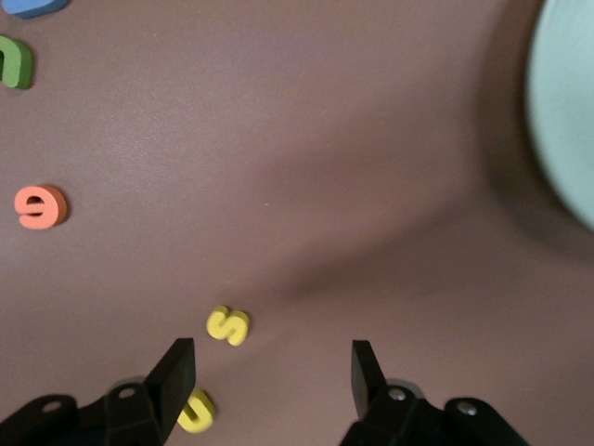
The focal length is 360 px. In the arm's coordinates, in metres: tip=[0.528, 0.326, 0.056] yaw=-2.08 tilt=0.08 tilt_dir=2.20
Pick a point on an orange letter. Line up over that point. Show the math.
Orange letter: at (42, 208)
Going straight down, the gripper lands at: (284, 299)
Offset right in the picture: about -0.141 m
Offset up in the picture: about 0.061 m
Picture right, in the arm's axes = (cos(yaw), sin(yaw)) = (cos(-2.08), sin(-2.08)) = (-0.487, -0.873)
Picture up, in the arm's axes = (-sin(yaw), cos(yaw)) = (0.873, -0.487)
Move = offset right * picture right + offset up * picture up = -0.141 * (-0.487, -0.873) + 0.061 * (0.873, -0.487) = (0.122, 0.093) m
Target = tip + move = (0.528, 0.326) + (0.122, 0.093) = (0.650, 0.419) m
Distance to move = sqrt(0.122^2 + 0.093^2) = 0.153 m
Lined up before the move (within 0.02 m)? 0.153 >= 0.02, so no
